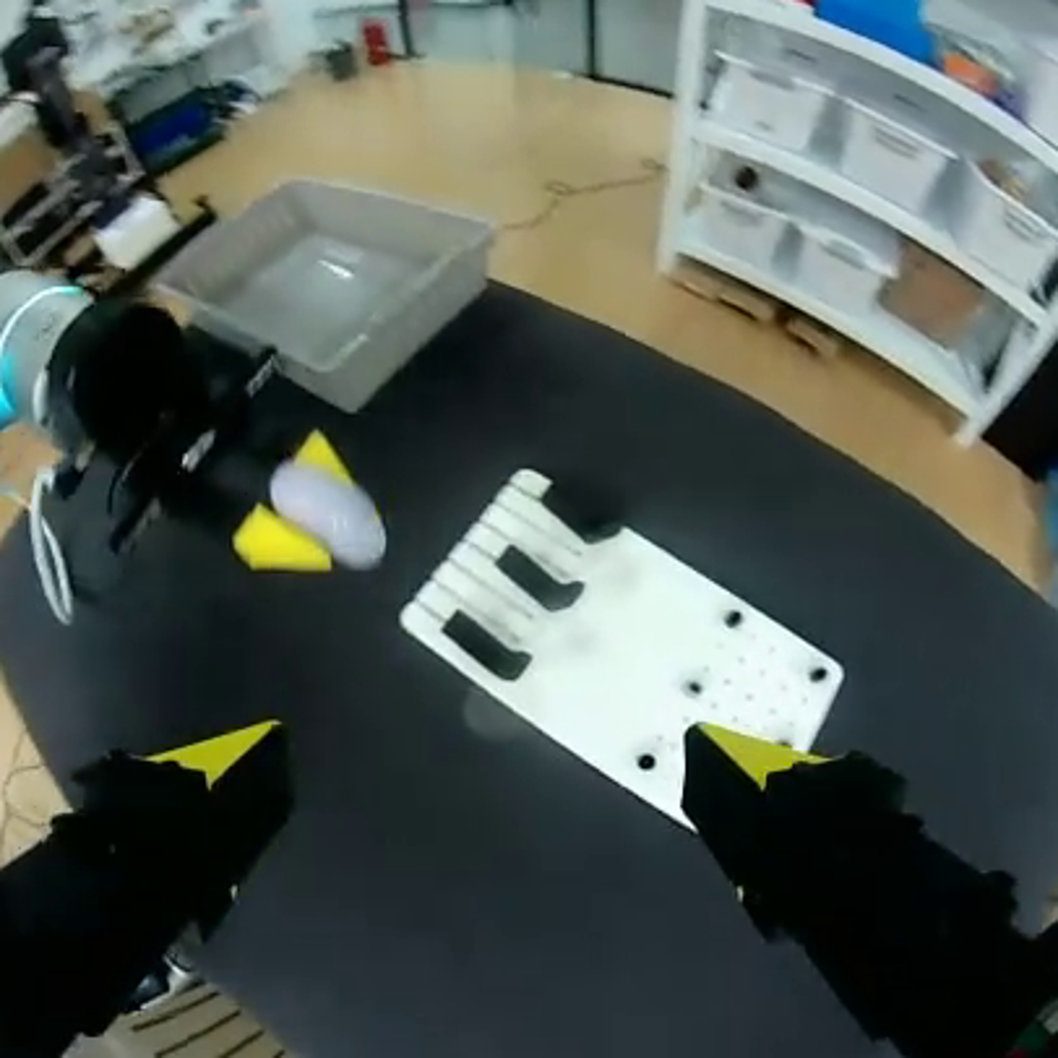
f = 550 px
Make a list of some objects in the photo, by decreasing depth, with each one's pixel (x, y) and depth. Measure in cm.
1. white storage box: [738, 225], 131.2 cm
2. white shelf: [934, 368], 122.2 cm
3. white storage box: [845, 256], 114.7 cm
4. cardboard box: [931, 295], 114.7 cm
5. white shelf: [809, 170], 100.7 cm
6. gray plastic bin: [347, 285], 57.1 cm
7. white perforated board: [652, 650], 37.0 cm

